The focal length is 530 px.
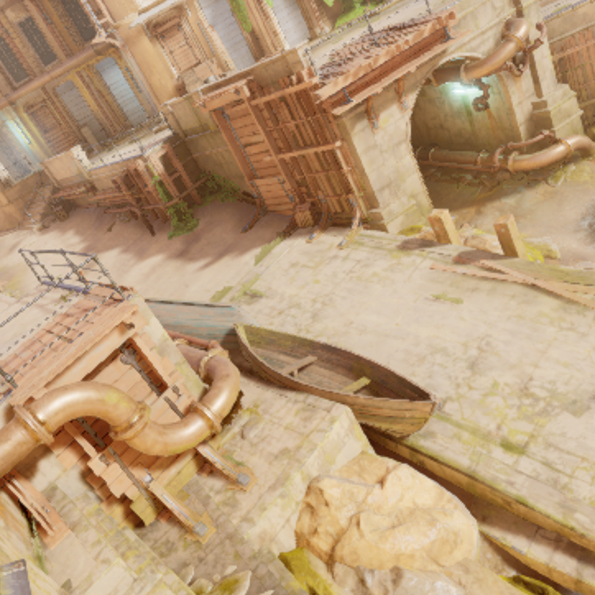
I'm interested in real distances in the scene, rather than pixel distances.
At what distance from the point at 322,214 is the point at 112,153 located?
14118 millimetres

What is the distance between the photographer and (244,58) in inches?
970

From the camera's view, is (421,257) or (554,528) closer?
(554,528)

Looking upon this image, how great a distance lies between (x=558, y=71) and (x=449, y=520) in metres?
15.5

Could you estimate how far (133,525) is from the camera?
371 inches

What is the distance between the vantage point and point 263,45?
24205 mm

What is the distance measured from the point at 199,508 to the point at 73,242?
19245 mm

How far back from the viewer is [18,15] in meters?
28.5

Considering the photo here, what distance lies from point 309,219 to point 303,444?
31.0 ft

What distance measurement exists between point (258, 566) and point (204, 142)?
15.9 m

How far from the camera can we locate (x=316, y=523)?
8.76 metres

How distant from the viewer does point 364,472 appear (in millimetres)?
9424

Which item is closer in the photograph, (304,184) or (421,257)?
(421,257)

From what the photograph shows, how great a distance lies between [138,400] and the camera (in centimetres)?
928

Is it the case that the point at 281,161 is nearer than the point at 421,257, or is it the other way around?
the point at 421,257

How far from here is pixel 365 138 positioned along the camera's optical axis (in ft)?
49.9

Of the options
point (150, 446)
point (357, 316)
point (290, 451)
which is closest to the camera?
point (150, 446)

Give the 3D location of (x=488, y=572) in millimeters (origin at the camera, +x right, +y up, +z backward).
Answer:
(2960, -4268, -8397)

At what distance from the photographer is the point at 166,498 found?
909 cm

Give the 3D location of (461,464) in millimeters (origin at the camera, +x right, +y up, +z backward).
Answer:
(2852, -2915, -9413)

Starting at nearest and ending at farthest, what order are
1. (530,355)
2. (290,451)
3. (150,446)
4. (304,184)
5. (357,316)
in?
(150,446) → (290,451) → (530,355) → (357,316) → (304,184)

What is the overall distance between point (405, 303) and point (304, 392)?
4.15 m

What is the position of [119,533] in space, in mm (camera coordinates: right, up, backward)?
(-2606, -3418, -7655)
